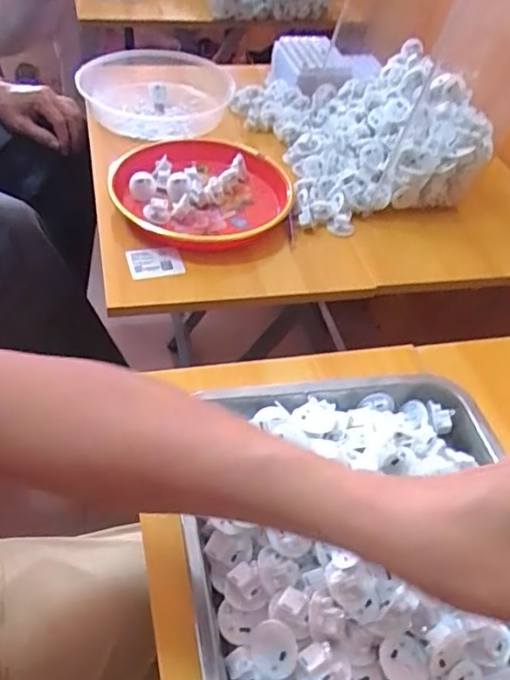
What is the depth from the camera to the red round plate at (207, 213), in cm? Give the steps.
Edges: (108, 194), (293, 194)
True size across the view ≈ 22.8 cm
Size in the image = 293 − 108 = 185 px
Focal length ≈ 580 px
Depth = focal length × true size ÷ size in the image = 580 × 22.8 ÷ 185 = 71.5 cm
